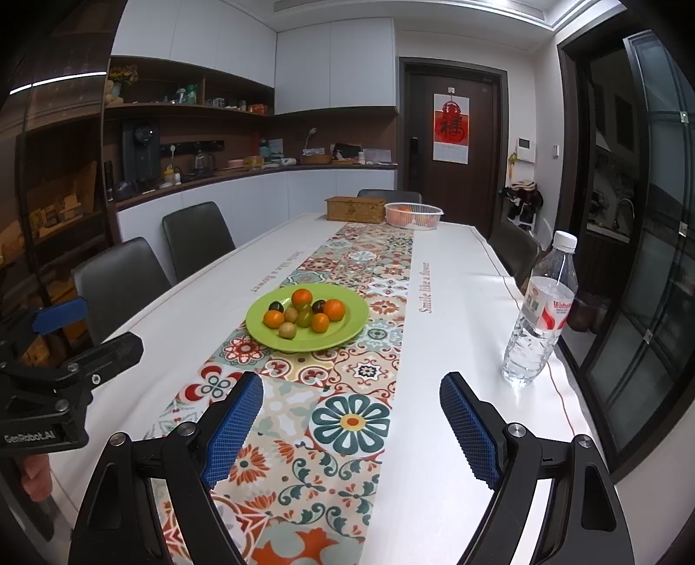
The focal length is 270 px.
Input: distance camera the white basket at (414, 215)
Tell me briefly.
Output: About 102.7 centimetres.
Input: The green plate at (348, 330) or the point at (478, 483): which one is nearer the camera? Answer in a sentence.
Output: The point at (478, 483) is nearer the lens.
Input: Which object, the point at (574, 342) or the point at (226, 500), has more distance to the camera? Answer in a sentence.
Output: It's the point at (574, 342).
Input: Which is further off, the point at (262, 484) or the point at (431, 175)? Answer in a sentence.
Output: The more distant is the point at (431, 175).
